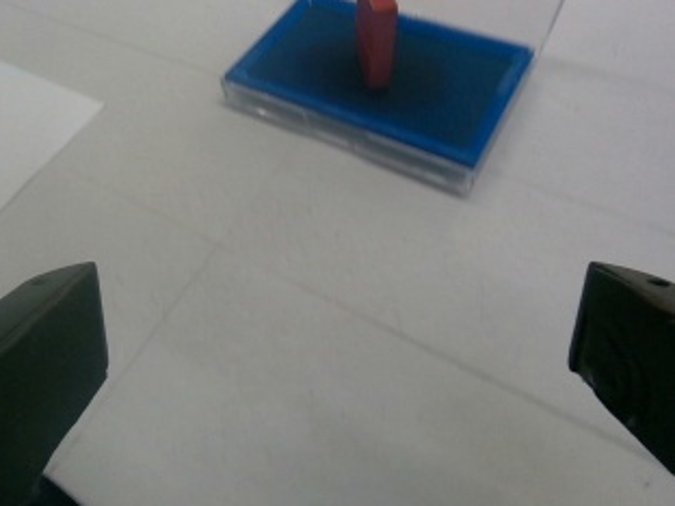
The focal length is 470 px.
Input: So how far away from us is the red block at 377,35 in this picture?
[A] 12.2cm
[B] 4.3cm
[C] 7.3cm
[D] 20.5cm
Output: D
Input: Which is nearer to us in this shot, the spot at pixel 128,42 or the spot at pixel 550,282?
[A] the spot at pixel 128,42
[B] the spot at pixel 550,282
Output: B
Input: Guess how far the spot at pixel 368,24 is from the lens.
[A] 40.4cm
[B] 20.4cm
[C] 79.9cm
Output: B
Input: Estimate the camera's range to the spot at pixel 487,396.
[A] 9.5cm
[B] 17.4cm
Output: B
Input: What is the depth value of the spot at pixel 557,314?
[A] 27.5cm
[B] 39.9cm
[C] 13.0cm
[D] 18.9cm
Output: D
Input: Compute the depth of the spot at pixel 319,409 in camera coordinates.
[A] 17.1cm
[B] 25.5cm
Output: A
